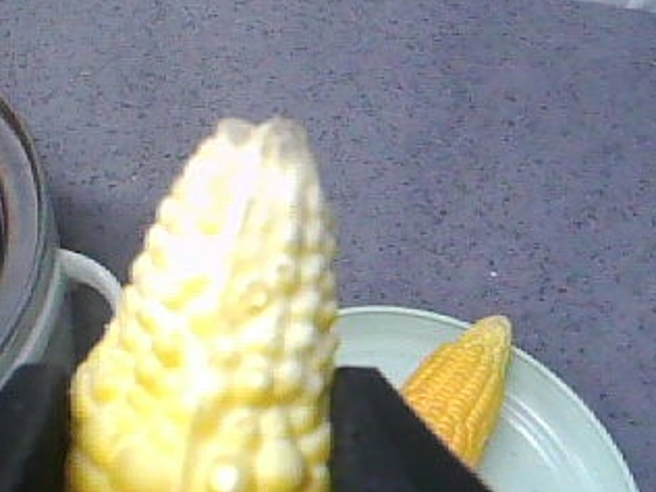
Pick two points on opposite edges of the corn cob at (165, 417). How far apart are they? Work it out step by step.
Actual size ≈ 2.5 cm
Opposite edges: (73, 417), (326, 417)
Apparent size = 326 - 73 = 253 px
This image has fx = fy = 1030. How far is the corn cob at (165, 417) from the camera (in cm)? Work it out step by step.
Depth = focal length · actual size / apparent size = 1030 · 2.5 / 253 = 10.2 cm
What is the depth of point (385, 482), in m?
0.089
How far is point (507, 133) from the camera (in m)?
0.629
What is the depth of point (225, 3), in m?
0.699
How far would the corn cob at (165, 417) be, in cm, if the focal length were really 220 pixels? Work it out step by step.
Depth = focal length · actual size / apparent size = 220 · 2.5 / 253 = 2.2 cm
